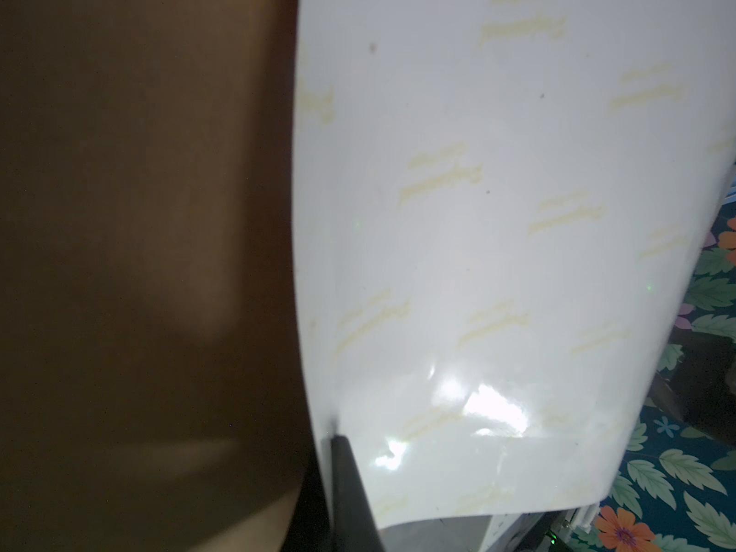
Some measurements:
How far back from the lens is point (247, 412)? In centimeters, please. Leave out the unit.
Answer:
7.5
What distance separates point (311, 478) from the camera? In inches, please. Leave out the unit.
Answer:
2.9
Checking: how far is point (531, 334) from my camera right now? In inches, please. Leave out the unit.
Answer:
4.5
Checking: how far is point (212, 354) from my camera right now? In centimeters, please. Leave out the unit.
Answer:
6.5
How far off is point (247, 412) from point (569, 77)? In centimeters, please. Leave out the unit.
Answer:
11.9
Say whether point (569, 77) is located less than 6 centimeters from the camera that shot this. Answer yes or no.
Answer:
No
